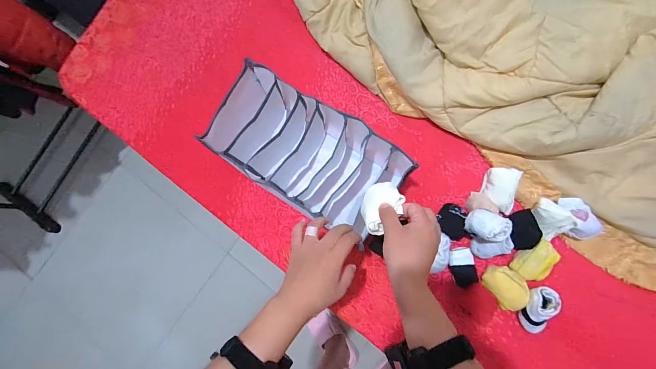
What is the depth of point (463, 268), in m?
0.49
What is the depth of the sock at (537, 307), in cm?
47.8
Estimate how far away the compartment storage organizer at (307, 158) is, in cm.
54.8
